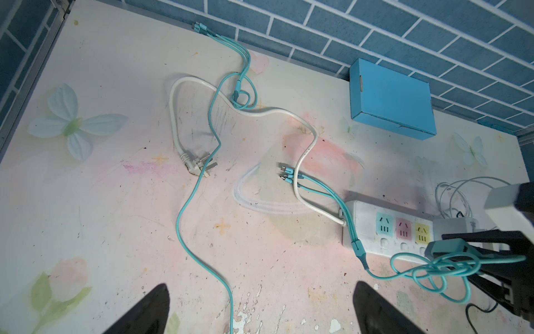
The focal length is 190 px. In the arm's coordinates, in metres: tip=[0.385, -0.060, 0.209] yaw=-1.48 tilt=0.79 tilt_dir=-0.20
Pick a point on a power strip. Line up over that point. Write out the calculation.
Power strip: at (392, 232)
Where the gripper would land: (224, 254)
Error right in the image ≈ 0.280 m
Error up in the image ≈ 0.028 m
Image right, in the arm's axes = (cos(yaw), sin(yaw)) = (cos(-1.48), sin(-1.48)) = (0.091, -0.996)
Image up, in the arm's axes = (-sin(yaw), cos(yaw)) = (0.996, 0.091)
Move = error right × image right + error up × image up = 0.280 × (0.091, -0.996) + 0.028 × (0.996, 0.091) = (0.053, -0.276) m
Goal = tip + move = (0.385, -0.060) + (0.053, -0.276) = (0.438, -0.336) m
Length of the move = √(0.053² + (-0.276)²) = 0.281 m
Already lined up (within 0.02 m)? 0.281 ≥ 0.02, so no
